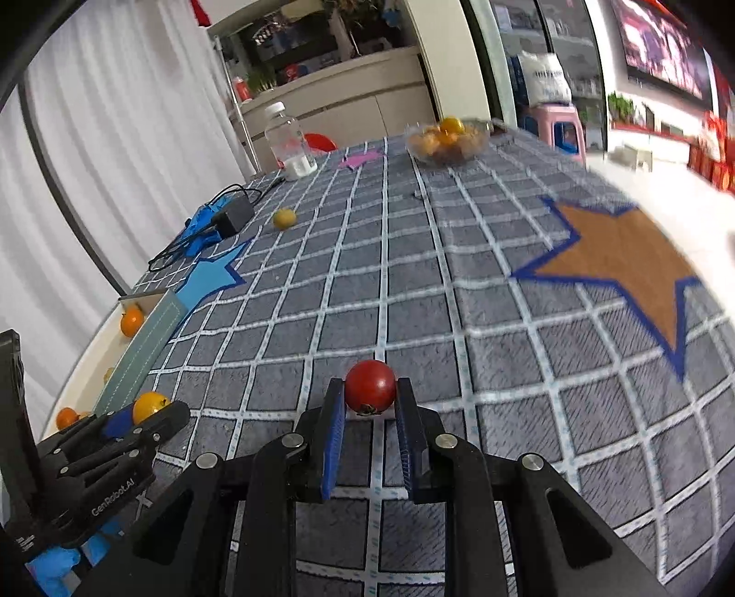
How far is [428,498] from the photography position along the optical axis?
0.202 ft

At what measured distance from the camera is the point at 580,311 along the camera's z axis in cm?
13.0

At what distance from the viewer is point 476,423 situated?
0.368 ft

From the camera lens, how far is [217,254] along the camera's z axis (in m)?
0.350

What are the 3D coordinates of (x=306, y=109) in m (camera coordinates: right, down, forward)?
(-0.350, -1.123, 1.232)

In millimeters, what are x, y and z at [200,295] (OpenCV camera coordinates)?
(-191, -21, 278)

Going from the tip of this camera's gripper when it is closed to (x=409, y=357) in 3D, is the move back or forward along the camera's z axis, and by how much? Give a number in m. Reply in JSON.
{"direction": "forward", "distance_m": 0.019}

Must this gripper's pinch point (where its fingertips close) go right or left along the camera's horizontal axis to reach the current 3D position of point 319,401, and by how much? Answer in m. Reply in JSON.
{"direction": "left", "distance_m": 0.028}

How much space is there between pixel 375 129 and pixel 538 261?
1.517m

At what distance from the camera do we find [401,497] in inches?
3.93

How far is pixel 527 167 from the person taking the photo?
26.5 cm

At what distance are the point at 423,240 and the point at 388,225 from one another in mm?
48

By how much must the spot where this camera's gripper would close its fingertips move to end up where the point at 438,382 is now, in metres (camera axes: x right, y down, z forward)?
(0.032, -0.003, 0.003)

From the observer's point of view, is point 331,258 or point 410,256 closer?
point 410,256

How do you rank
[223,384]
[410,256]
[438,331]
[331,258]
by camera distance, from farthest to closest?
[331,258] → [410,256] → [223,384] → [438,331]

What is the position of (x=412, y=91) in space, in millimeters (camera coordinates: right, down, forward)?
(226, -1184, 1155)

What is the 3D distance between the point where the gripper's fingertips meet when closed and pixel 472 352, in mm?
55

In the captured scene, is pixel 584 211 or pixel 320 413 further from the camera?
pixel 584 211

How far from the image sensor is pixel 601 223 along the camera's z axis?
0.546 ft

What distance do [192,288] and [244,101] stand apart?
62.43 inches

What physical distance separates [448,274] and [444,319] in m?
0.039

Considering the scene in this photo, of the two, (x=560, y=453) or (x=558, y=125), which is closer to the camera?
(x=560, y=453)

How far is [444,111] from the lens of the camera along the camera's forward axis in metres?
1.137

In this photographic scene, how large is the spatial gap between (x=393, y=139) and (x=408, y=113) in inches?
41.29

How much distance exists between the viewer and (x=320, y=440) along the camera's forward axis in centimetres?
7.6

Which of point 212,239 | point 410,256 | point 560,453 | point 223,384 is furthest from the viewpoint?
point 212,239

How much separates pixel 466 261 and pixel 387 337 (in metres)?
0.079
